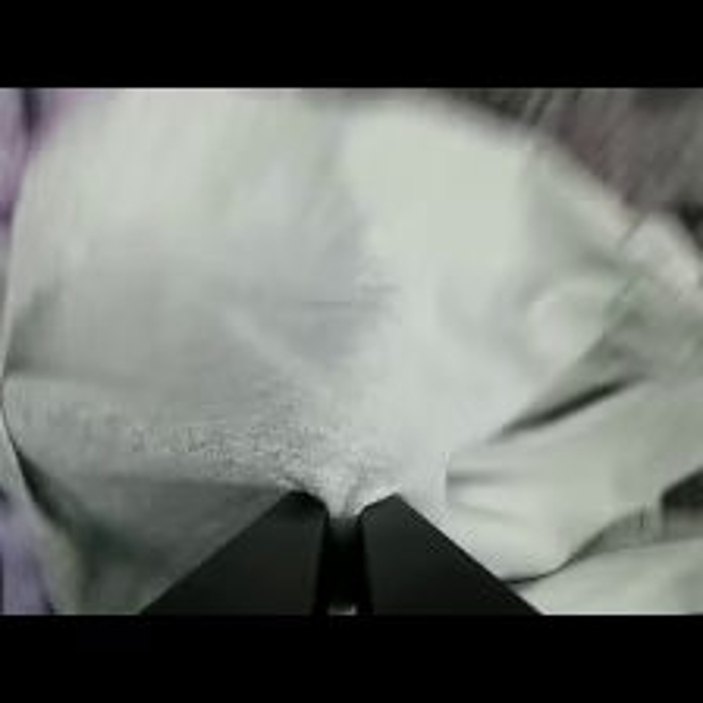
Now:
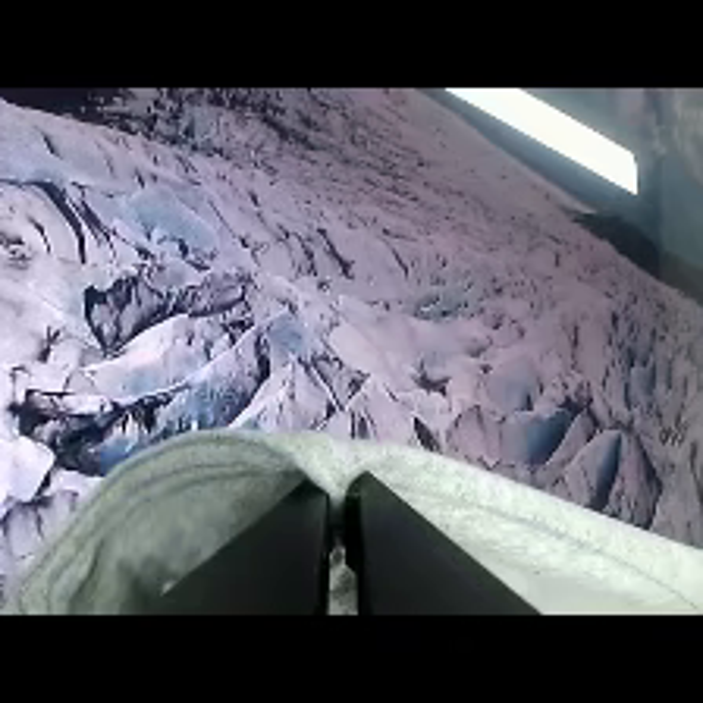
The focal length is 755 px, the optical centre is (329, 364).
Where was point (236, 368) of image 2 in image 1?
out of view
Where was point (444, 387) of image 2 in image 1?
out of view
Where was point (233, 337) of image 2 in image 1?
out of view
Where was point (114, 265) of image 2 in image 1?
out of view
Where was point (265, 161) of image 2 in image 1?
out of view
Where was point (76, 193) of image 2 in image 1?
out of view
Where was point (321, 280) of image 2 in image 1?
out of view
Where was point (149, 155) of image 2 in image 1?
out of view
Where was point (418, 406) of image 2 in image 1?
out of view
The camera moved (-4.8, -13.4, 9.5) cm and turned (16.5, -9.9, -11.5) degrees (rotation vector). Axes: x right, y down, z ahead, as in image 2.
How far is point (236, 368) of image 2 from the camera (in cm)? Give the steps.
Same point in image 1: out of view, so can't triangulate
Depth ≈ 30.6 cm
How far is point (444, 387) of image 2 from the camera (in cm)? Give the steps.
Same point in image 1: out of view, so can't triangulate
Depth ≈ 36.1 cm
